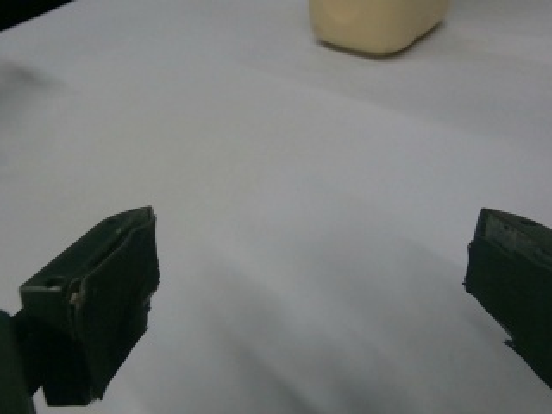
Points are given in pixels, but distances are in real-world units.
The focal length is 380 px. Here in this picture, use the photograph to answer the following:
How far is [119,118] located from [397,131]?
0.19 metres

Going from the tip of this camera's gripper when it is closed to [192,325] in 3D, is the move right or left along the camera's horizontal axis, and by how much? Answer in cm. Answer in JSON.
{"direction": "left", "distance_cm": 4.1}

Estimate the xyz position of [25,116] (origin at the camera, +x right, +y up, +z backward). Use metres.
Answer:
(-0.203, 0.074, -0.301)

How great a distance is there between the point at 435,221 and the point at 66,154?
23.1 centimetres

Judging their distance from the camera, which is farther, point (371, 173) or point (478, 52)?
point (478, 52)

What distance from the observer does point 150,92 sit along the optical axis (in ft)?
0.95

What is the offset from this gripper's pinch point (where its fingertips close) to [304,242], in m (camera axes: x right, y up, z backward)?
(0.004, -0.009, -0.054)

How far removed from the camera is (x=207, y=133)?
9.34 inches

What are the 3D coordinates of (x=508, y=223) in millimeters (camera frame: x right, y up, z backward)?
(50, -3, -80)

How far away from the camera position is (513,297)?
3.12 inches

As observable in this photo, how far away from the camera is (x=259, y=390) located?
0.13 m

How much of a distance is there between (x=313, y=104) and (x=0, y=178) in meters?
0.21

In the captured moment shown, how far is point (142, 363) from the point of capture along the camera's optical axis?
0.466ft

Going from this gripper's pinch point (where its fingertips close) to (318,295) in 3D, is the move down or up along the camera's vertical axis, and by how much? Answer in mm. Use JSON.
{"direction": "down", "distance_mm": 29}

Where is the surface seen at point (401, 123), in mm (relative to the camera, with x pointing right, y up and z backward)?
(70, 47, -210)

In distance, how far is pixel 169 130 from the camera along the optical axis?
248 millimetres

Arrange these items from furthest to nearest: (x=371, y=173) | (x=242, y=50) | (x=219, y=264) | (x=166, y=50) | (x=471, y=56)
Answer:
(x=166, y=50) > (x=242, y=50) > (x=471, y=56) > (x=371, y=173) > (x=219, y=264)

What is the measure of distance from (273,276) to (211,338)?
3.5 cm

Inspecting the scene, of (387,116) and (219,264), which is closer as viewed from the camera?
(219,264)

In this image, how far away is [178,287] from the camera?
0.533ft

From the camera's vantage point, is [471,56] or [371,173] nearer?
[371,173]

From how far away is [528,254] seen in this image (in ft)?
0.24

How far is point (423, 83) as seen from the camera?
23.2cm

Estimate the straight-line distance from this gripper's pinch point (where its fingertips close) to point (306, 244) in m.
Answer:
0.05

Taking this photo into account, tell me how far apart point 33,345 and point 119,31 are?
40.9cm

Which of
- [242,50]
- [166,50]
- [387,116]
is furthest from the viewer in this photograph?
[166,50]

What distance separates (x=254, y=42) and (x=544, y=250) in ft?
0.97
